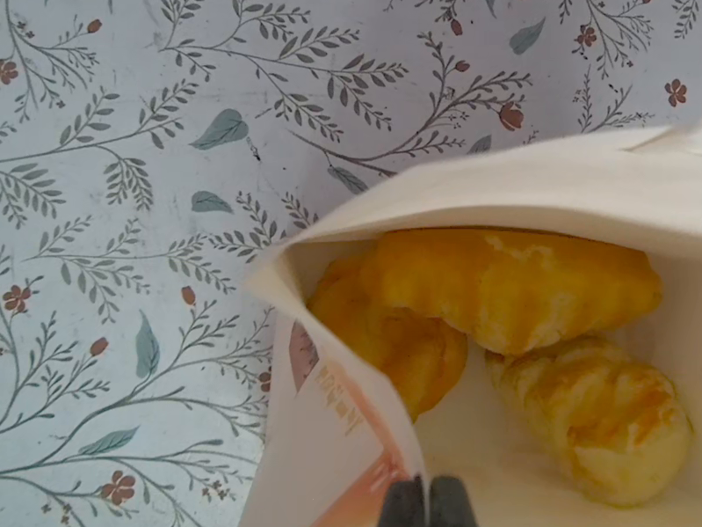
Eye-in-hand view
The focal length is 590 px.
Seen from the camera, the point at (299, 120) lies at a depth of 34.7 cm.
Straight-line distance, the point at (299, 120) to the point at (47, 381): 18.3 cm.
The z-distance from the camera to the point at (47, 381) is 34.4 cm.
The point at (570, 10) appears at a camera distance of 35.3 cm.
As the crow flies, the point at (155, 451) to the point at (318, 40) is 23.1 cm.
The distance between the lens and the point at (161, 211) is 34.5 cm.
